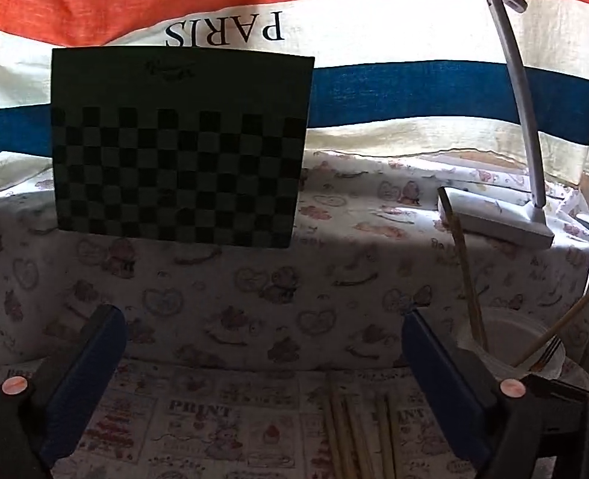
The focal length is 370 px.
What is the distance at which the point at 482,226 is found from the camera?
329mm

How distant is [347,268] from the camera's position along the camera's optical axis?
0.30m

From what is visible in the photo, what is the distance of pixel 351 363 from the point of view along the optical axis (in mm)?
352

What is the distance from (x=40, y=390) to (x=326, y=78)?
369 millimetres

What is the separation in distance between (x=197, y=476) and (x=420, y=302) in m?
0.24

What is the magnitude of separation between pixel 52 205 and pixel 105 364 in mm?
232

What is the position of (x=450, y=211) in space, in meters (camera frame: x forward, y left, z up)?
(0.293, -0.133, 0.022)

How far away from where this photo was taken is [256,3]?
33.0 centimetres

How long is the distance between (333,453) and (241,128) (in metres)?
0.25

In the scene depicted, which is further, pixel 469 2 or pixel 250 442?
pixel 469 2

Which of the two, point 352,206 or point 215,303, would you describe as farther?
point 352,206

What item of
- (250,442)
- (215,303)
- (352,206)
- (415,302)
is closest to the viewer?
(250,442)

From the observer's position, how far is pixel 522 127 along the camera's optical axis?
1.047 feet

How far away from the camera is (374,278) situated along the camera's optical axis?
312 millimetres

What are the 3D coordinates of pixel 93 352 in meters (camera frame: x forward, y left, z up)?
(0.084, 0.052, -0.031)

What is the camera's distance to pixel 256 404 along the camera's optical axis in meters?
0.30

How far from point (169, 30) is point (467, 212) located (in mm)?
345

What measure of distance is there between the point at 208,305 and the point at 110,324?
0.21 m

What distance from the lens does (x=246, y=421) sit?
0.28 meters

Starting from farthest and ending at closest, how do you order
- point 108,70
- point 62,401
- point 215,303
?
point 215,303 > point 108,70 > point 62,401

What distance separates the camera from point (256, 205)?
9.70 inches

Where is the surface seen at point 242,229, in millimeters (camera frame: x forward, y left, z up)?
(254, 36, 7)

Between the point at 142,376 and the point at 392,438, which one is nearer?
the point at 392,438
